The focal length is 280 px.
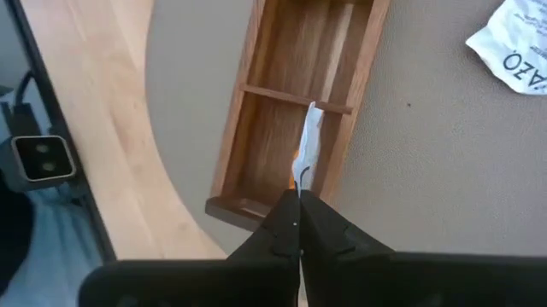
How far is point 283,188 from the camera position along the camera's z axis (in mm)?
218

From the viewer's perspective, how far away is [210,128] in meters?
0.238

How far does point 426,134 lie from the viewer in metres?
0.190

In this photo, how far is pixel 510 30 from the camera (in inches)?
6.56

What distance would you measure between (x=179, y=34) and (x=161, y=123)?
79 mm

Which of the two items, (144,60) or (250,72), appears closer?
(250,72)

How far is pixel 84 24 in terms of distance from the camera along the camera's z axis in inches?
10.65

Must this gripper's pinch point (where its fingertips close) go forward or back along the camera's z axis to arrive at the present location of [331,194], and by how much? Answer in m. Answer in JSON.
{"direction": "forward", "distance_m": 0.056}

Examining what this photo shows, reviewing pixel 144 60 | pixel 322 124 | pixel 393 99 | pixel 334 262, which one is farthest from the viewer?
pixel 144 60

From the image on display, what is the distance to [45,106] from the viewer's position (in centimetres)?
28.6

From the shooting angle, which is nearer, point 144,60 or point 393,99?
point 393,99

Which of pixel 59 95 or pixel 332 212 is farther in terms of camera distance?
pixel 59 95

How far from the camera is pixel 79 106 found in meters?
0.280

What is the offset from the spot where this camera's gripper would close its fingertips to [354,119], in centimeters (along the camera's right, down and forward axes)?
(3.7, -3.9, 4.9)

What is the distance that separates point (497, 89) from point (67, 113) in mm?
375

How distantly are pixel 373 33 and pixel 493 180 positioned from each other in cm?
12.7

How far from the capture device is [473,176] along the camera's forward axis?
0.184 metres

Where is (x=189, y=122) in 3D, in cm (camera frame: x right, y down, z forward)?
(-7.2, -2.9, 24.3)

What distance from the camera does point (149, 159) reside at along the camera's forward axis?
0.261 m

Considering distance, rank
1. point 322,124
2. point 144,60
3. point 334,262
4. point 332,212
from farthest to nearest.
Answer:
point 144,60 → point 322,124 → point 332,212 → point 334,262

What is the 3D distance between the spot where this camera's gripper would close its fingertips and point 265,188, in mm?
113

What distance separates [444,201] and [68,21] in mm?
374

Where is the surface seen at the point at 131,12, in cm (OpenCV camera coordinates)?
(-12.9, -13.2, 25.4)

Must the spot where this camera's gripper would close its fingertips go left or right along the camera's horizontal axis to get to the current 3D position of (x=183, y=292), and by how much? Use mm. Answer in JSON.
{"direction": "left", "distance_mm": 22}

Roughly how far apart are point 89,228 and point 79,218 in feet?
0.059

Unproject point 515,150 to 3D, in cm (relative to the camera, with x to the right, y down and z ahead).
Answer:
(15.7, -0.3, 17.6)

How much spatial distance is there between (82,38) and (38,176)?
13.9 cm
